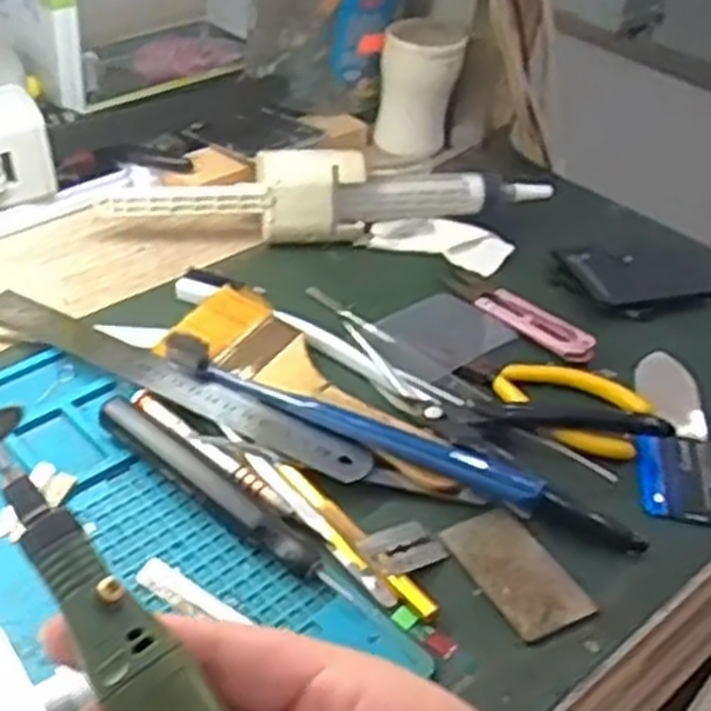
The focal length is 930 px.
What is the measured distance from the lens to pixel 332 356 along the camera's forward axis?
475 mm

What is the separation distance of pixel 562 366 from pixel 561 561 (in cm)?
13.0

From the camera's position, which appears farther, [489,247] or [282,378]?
[489,247]

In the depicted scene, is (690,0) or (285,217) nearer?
(285,217)

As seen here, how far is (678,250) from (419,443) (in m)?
0.251

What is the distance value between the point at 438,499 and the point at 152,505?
0.415 ft

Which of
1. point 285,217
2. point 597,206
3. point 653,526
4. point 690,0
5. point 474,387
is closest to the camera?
point 653,526

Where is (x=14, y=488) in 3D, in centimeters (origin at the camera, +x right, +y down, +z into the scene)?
(-8.7, 3.4, 23.1)

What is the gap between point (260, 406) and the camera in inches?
17.29

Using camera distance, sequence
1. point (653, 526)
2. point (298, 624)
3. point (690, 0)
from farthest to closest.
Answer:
point (690, 0), point (653, 526), point (298, 624)

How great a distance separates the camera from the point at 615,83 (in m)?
1.229

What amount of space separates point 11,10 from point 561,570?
0.523 metres

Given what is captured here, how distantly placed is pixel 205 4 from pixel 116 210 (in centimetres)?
32.1

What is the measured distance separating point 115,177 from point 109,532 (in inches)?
11.39

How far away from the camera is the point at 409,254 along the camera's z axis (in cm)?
56.8

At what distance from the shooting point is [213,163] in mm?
602

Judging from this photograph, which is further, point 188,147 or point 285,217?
point 188,147

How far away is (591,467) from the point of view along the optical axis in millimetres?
438

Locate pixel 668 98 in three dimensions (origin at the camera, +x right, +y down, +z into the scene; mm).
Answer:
(377, -313, 1200)

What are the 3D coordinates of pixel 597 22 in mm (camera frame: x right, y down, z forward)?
(306, -427, 1251)

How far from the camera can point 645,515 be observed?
0.424 m

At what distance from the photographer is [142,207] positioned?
21.07 inches

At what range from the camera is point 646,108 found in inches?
48.34
